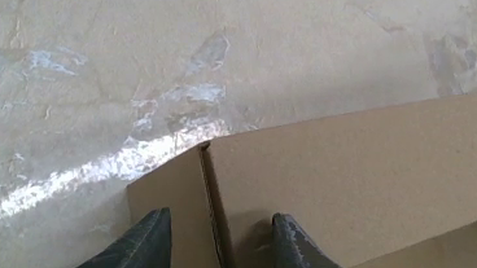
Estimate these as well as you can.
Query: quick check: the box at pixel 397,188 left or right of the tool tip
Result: right
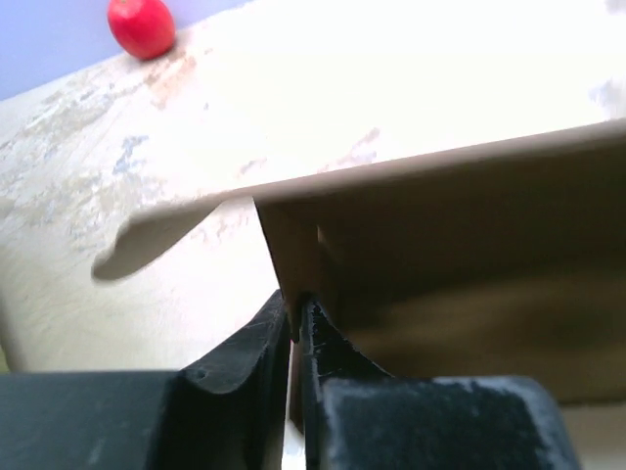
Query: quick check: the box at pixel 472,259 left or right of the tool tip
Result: right
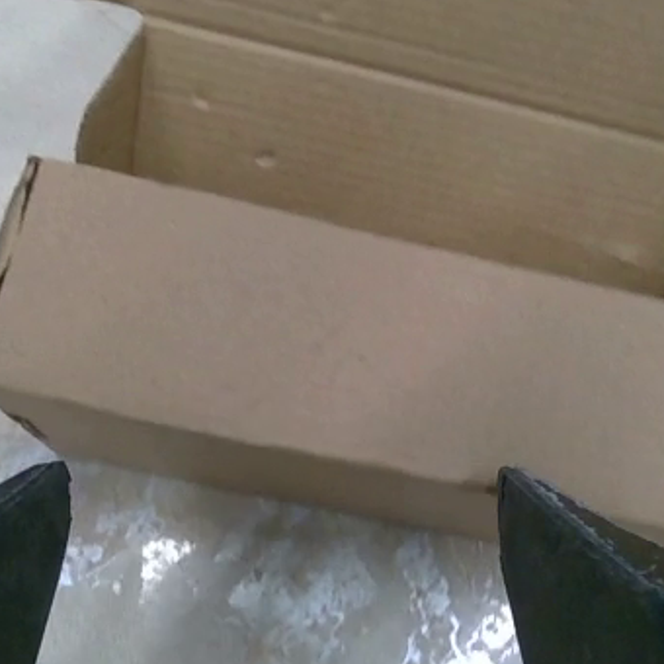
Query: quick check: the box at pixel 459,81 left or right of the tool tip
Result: right
